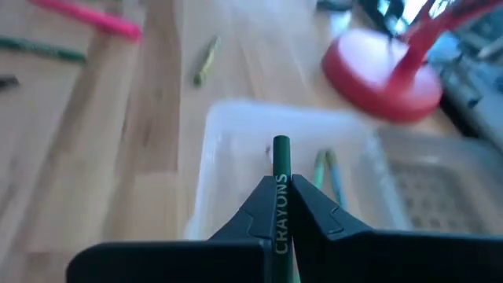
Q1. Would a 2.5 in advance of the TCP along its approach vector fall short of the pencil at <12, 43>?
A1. yes

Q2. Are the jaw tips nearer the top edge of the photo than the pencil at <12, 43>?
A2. No.

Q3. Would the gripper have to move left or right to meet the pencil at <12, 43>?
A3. For the pencil at <12, 43>, it's left.

